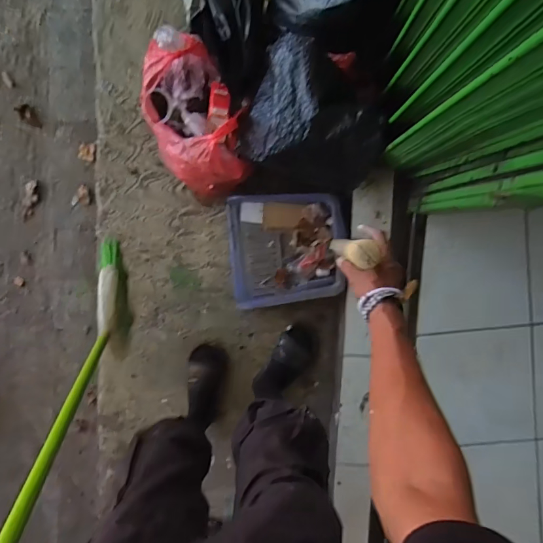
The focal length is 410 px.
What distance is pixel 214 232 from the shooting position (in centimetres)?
113.4

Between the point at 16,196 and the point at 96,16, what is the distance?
0.55 metres

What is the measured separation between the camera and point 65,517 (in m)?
1.27

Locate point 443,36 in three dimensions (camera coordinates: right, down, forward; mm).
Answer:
(244, -334, 583)

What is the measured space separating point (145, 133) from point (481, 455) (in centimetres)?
125.2

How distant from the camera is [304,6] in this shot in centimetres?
77.5

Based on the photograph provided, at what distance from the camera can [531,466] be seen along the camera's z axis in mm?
1061

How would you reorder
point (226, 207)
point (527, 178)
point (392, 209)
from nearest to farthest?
1. point (527, 178)
2. point (392, 209)
3. point (226, 207)

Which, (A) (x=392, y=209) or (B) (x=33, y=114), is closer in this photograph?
(A) (x=392, y=209)

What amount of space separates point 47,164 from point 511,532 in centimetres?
160.8

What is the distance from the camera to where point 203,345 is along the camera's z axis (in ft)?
3.74

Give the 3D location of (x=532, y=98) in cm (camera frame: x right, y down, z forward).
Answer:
(27.5, -18.2, 43.2)

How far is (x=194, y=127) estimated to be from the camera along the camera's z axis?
0.90 meters

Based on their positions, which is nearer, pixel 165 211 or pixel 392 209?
pixel 392 209

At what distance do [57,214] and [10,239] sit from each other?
168 millimetres

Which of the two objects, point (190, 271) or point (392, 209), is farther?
point (190, 271)

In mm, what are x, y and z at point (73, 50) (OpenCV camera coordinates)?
(-552, -616, 1142)

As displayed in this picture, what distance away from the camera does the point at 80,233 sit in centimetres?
119.2

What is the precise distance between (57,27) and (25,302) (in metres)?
0.79

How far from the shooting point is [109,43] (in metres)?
1.10

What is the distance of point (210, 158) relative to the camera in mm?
867

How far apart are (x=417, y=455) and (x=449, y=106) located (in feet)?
1.32

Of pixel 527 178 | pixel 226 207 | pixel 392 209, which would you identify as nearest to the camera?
pixel 527 178
